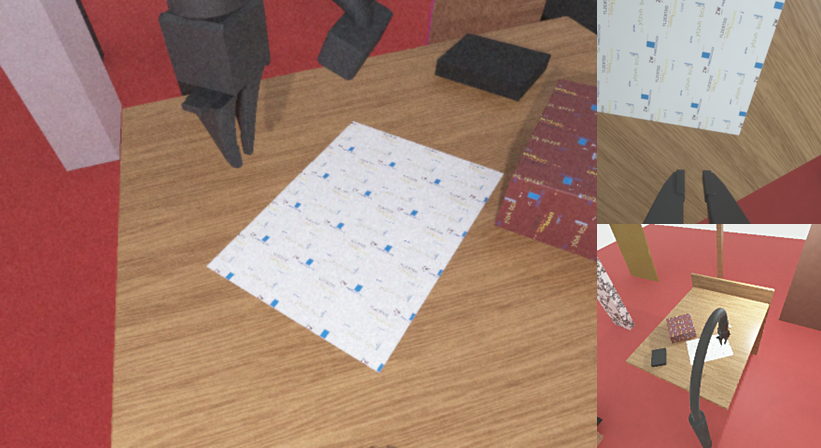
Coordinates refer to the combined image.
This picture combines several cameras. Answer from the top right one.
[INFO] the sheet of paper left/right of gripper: Left.
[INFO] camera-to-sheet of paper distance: 223 millimetres.
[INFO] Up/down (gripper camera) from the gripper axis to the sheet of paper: Up.
